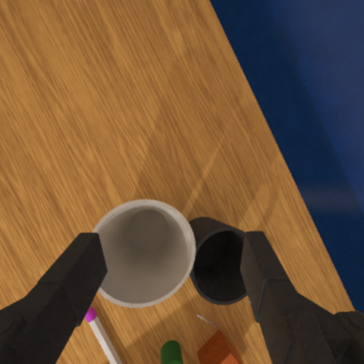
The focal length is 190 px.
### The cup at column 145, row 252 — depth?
238mm

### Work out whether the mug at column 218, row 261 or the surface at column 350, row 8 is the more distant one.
the surface at column 350, row 8

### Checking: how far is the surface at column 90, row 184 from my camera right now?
246mm

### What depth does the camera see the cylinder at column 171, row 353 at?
226mm

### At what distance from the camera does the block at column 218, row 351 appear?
228mm

